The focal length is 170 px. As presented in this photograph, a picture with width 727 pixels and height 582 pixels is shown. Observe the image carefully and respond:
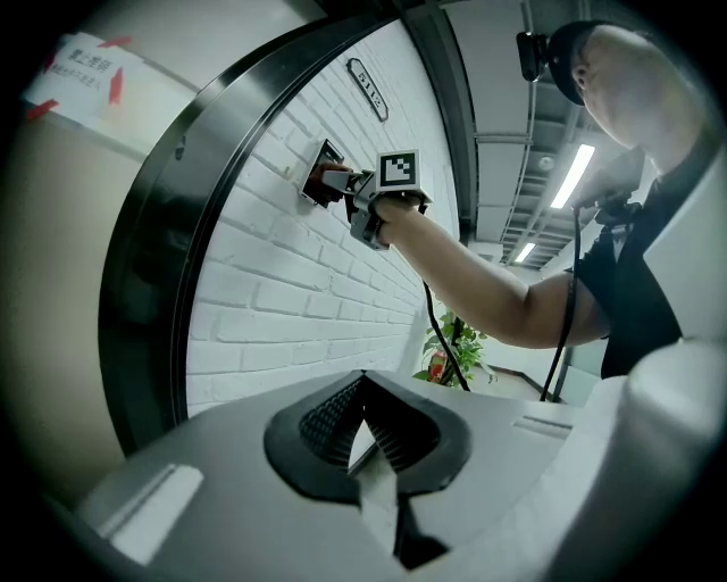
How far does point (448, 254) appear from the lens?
0.230 meters

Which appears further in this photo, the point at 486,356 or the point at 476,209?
the point at 486,356

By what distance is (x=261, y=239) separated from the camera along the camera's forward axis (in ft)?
0.907

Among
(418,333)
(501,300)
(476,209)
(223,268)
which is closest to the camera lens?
(501,300)

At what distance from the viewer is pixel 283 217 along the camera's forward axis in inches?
11.91

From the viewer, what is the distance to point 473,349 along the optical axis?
3.699 feet

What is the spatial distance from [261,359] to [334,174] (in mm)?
385

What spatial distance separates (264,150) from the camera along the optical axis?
0.232m

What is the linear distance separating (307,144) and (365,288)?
45.0 centimetres

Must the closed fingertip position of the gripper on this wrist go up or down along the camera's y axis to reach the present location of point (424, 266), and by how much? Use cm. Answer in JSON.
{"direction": "up", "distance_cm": 8.8}

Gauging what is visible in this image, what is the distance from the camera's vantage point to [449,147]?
6.153 ft

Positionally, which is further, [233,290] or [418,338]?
[418,338]

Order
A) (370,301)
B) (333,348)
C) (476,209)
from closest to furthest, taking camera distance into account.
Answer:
1. (333,348)
2. (370,301)
3. (476,209)

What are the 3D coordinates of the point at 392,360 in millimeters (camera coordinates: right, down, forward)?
(173, 441, 996)

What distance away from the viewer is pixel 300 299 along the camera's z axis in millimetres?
374

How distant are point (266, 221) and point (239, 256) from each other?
8.1 centimetres

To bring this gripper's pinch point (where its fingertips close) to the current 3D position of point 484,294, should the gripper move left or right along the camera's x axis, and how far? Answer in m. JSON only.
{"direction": "right", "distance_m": 0.163}

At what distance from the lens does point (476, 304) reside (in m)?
0.223

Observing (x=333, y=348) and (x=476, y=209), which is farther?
(x=476, y=209)

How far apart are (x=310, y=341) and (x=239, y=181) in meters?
0.379

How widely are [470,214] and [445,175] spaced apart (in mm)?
2324

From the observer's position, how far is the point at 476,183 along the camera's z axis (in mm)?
2300

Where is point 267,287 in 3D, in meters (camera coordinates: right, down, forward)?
(-0.185, -0.004, 0.302)

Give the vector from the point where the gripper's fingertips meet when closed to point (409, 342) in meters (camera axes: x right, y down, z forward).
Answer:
(0.338, 0.357, 1.144)

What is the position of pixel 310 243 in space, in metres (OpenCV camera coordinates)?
(-0.121, -0.103, 0.372)

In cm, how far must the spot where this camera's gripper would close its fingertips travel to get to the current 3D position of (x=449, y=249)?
20.1

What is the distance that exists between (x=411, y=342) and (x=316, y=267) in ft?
3.823
